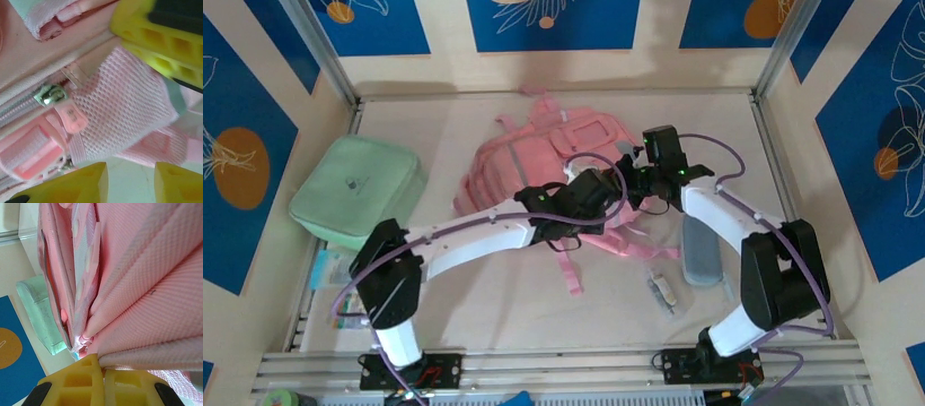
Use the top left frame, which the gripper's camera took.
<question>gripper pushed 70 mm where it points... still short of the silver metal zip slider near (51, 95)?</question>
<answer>nope</answer>
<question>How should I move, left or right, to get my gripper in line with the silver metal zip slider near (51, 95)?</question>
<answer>left</answer>
